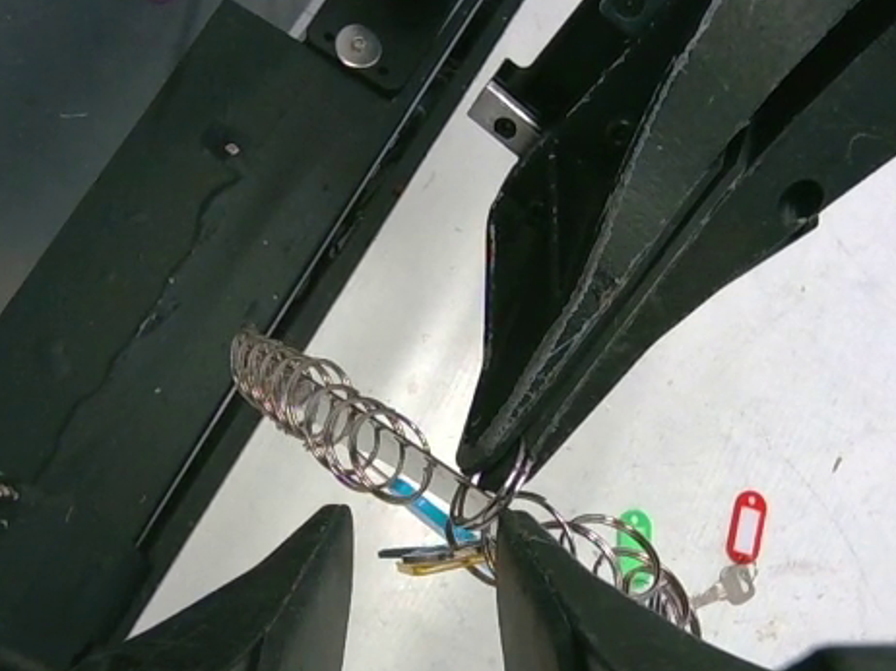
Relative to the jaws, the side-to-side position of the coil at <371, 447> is 12 millimeters left.
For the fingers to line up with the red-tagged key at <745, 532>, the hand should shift 206 millimeters right.
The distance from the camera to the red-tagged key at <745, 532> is 502 millimeters.
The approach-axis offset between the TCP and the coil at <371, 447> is 23 millimeters.
